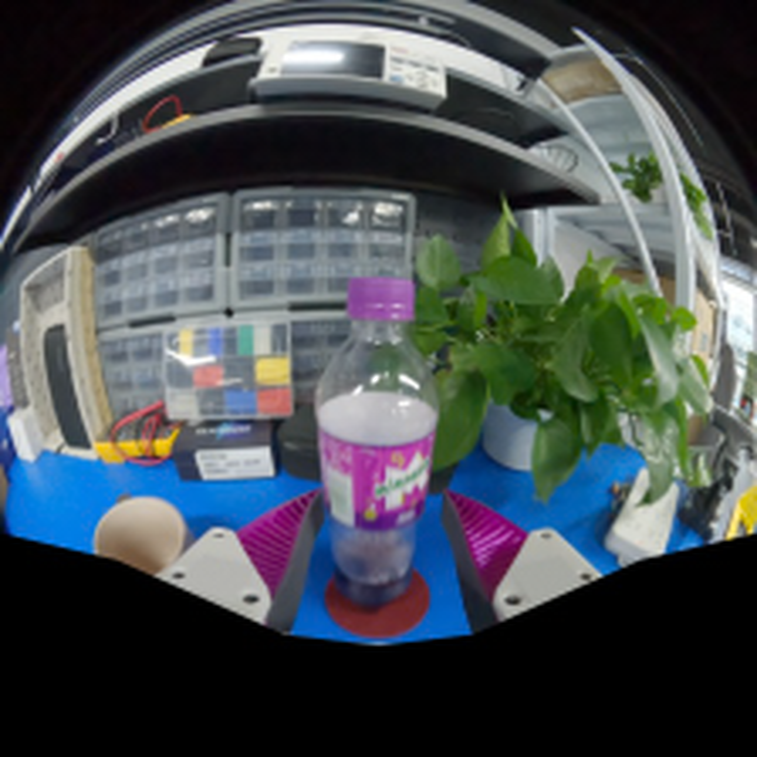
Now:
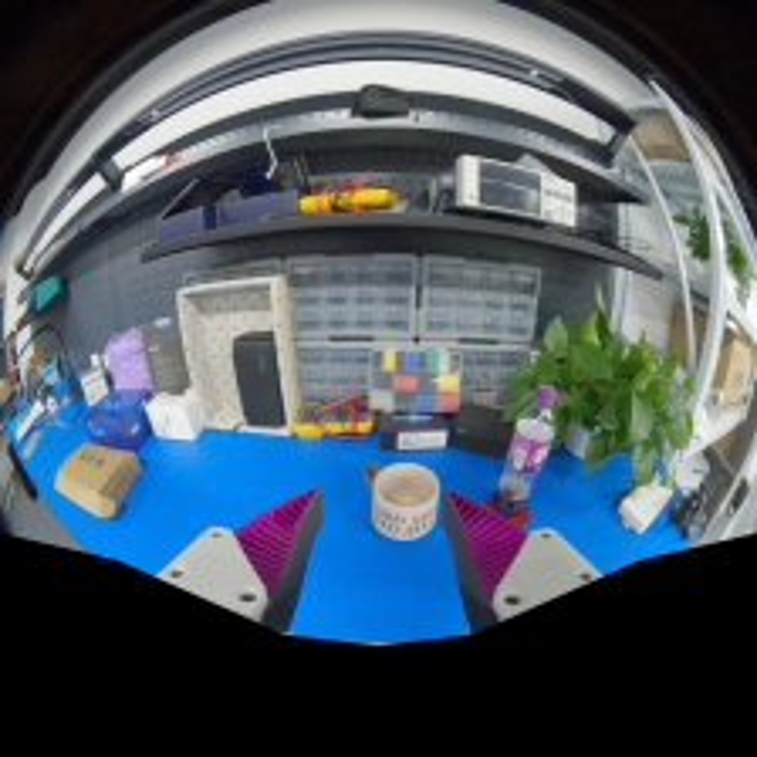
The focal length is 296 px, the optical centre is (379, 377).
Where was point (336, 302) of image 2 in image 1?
[136, 273]
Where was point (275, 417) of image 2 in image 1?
[79, 434]
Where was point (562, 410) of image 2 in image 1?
[467, 379]
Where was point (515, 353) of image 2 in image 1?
hidden
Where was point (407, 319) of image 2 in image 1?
[212, 282]
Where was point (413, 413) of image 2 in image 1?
[227, 423]
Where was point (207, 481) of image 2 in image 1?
out of view
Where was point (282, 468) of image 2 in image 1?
[78, 497]
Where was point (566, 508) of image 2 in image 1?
hidden
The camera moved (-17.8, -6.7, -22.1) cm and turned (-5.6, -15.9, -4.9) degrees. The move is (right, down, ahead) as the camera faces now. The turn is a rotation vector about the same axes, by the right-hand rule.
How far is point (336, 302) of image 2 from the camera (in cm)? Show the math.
Same point in image 1: (136, 273)
Lens distortion: too large to triangulate
Depth ≈ 60.7 cm
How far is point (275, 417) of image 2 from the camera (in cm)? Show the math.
Same point in image 1: (79, 434)
Lens distortion: too large to triangulate
Depth ≈ 62.8 cm
